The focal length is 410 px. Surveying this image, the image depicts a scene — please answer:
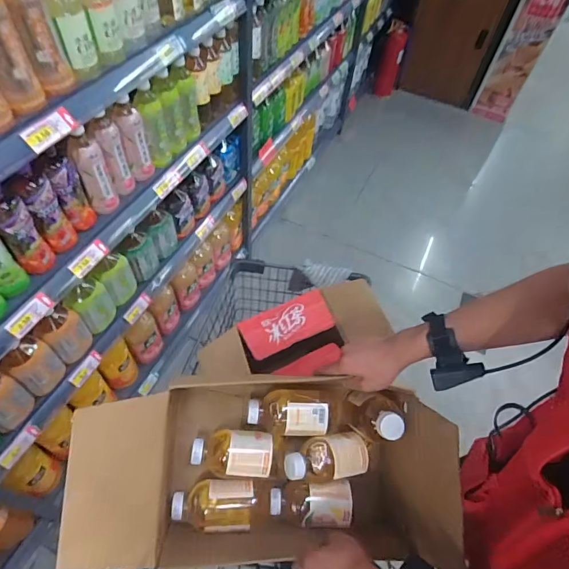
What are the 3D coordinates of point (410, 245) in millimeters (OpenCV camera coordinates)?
(667, -207, 2160)

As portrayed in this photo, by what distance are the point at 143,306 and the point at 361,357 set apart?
78.6 centimetres

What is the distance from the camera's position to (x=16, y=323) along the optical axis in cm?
78.6

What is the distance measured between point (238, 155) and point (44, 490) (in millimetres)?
1195

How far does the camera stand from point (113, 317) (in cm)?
113.4

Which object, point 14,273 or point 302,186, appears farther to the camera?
point 302,186

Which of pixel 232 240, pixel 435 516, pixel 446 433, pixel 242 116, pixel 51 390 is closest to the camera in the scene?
pixel 446 433

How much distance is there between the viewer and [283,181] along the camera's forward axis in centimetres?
196.7

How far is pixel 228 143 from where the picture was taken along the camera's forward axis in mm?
1359

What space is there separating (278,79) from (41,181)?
96.2cm

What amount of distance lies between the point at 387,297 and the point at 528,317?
1.509m

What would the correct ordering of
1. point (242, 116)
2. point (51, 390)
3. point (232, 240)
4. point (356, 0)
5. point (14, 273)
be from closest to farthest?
point (14, 273)
point (51, 390)
point (242, 116)
point (232, 240)
point (356, 0)

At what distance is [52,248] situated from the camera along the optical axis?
85.3cm

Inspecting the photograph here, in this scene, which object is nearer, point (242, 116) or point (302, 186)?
point (242, 116)

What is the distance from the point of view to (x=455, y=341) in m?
0.552

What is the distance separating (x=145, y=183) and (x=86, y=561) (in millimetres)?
790

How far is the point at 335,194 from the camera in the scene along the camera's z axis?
2189 mm

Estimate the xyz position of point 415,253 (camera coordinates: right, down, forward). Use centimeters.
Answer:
(69.1, -16.1, 214.9)

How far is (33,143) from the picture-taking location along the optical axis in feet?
2.170

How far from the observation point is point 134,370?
135.3 cm

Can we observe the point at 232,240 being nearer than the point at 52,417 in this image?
No

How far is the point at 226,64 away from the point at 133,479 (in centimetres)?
105.9

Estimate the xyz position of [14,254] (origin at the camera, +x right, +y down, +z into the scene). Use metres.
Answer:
(-0.518, -0.058, 0.785)
